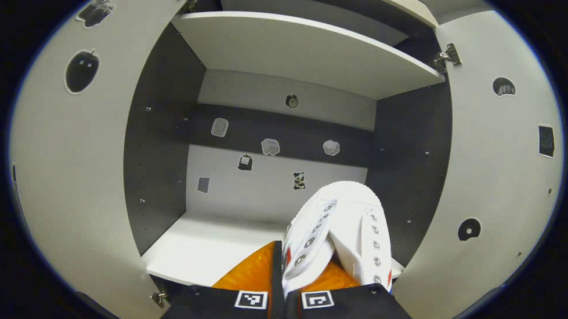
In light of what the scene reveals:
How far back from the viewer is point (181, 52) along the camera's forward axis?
0.264 m

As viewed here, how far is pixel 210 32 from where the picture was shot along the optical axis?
0.234 meters

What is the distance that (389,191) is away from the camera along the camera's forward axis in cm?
38.8

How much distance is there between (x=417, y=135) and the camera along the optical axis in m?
0.314

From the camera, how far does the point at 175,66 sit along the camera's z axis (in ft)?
0.876

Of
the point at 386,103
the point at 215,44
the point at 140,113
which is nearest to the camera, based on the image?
the point at 140,113

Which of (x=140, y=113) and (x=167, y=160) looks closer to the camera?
(x=140, y=113)

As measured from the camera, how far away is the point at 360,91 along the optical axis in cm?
43.1

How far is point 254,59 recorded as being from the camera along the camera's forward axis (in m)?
0.343

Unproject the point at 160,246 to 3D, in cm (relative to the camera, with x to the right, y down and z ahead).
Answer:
(-23.7, 19.2, 26.1)

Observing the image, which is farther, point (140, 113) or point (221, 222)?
point (221, 222)

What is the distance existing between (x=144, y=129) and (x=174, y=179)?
18.3cm

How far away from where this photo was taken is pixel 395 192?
0.367 meters

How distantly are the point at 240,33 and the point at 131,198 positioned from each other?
35.0cm

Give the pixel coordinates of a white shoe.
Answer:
[340,228]

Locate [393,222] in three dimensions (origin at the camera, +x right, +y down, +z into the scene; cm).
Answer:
(25.0, 16.5, 35.0)

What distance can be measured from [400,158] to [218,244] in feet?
1.477

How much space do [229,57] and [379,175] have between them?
490 mm
